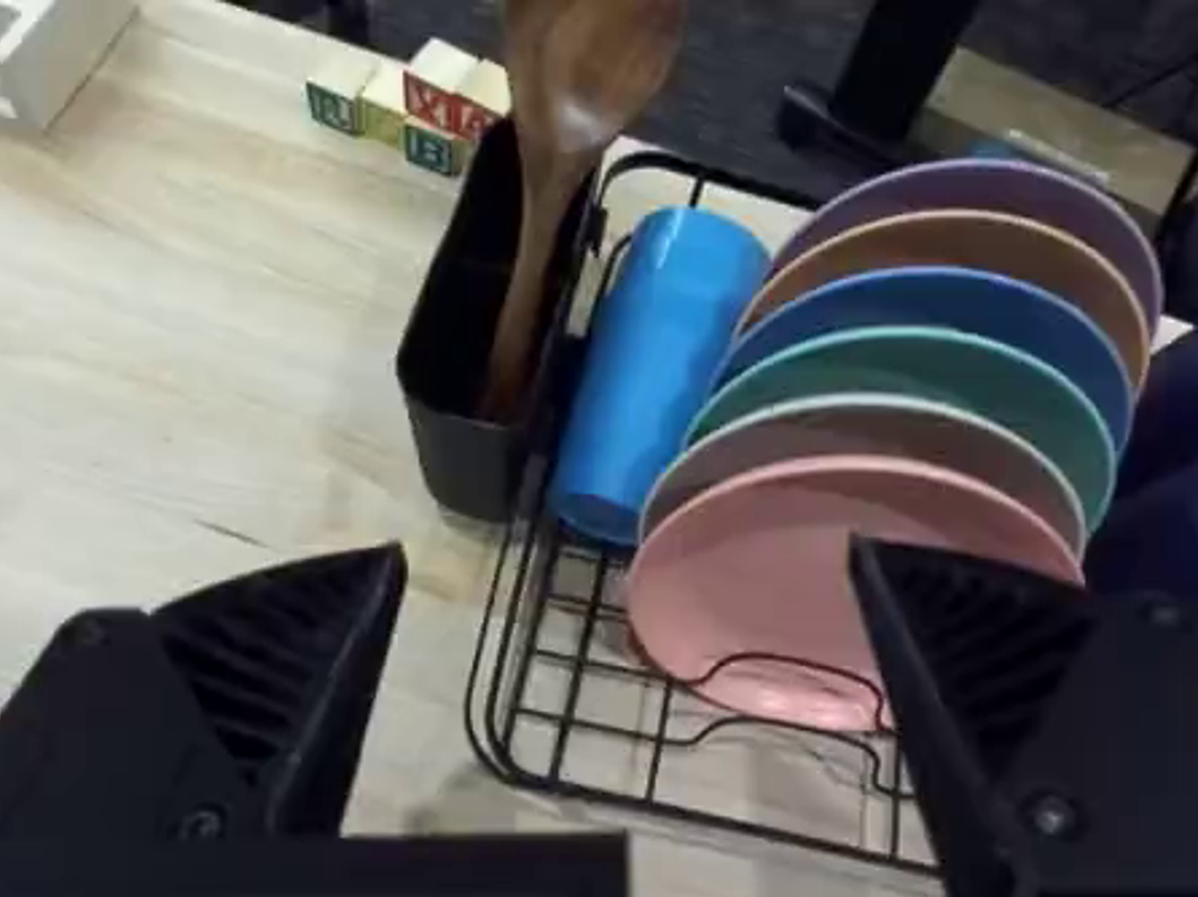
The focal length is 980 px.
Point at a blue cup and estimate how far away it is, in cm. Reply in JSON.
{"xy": [694, 267], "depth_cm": 45.0}
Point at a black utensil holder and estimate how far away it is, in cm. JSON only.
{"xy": [474, 452], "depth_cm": 37.6}
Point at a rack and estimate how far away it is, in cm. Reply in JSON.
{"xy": [576, 707], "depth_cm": 44.5}
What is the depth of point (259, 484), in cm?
46.8
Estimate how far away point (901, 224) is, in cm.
38.0
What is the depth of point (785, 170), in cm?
182.3
